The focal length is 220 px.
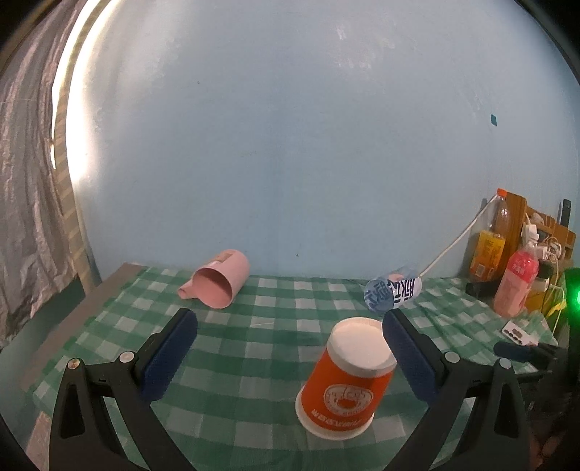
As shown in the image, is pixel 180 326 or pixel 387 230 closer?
pixel 180 326

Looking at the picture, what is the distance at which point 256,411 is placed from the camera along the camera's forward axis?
17.9 centimetres

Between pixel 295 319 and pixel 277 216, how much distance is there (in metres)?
0.195

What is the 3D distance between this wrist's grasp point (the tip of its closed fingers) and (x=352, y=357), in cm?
6.5

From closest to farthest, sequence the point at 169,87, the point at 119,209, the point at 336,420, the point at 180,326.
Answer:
the point at 180,326
the point at 336,420
the point at 169,87
the point at 119,209

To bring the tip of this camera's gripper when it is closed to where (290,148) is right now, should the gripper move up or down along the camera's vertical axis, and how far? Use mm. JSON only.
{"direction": "up", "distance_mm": 207}

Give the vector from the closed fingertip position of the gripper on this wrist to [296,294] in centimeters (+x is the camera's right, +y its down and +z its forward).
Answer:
(1.5, 6.0, 27.7)

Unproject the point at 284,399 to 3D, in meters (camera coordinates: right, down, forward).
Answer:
(-0.005, 0.169, 0.197)

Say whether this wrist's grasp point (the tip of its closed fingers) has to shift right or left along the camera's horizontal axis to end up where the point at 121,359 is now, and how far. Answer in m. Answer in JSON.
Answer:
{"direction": "left", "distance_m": 0.062}

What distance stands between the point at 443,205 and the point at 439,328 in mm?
288

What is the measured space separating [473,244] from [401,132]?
0.387 metres

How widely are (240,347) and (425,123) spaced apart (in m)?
0.542

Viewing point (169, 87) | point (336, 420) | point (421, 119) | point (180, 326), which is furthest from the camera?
point (421, 119)

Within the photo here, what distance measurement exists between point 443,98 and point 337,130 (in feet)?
0.957

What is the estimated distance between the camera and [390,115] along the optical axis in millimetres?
356

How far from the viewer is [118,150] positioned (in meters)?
0.350

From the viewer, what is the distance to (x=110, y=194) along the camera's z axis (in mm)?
381

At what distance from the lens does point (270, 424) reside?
0.165 meters

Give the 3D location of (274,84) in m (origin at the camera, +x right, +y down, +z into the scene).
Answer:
(-0.026, -0.291, 0.332)

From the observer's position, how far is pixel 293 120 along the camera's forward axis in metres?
0.360

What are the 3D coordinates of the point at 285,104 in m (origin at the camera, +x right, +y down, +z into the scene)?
(-0.006, -0.253, 0.348)

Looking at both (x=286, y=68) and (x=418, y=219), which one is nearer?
(x=286, y=68)

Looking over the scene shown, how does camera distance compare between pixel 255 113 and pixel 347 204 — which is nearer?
pixel 255 113

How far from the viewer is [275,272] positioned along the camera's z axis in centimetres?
46.5

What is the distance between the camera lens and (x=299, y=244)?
447 millimetres

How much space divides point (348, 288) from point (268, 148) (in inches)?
12.43

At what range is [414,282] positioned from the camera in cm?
35.4
